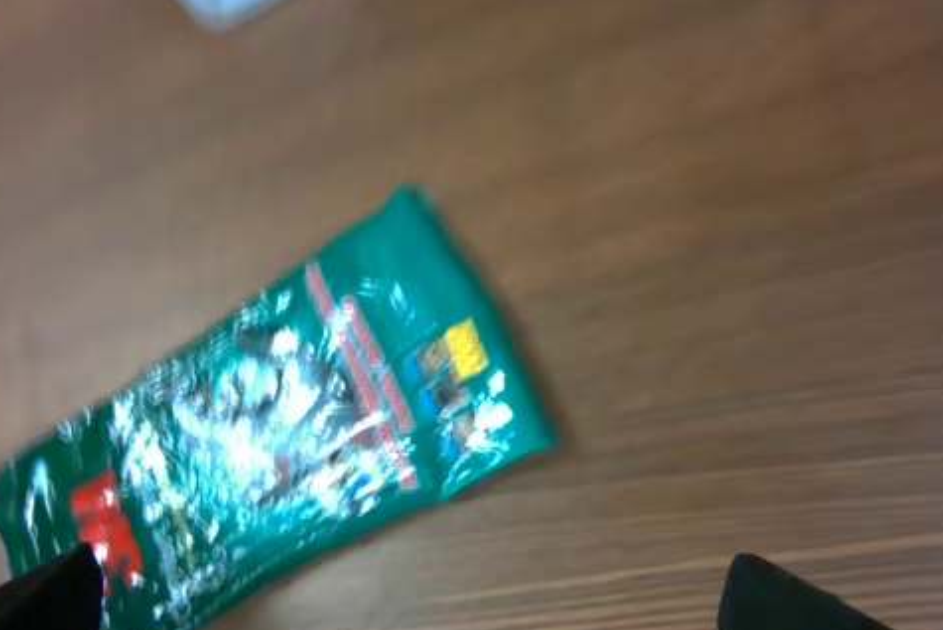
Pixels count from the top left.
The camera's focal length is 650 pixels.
Looking down the gripper's axis, the fingertips are behind the yellow label by 16.9 cm.
The side offset from the fingertips to the yellow label works out to 2.1 cm right.
I need to move sideways to line up with the green pouch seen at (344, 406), and the move is 3.0 cm left.
The z-distance from the camera to the green pouch is 28.1 cm.
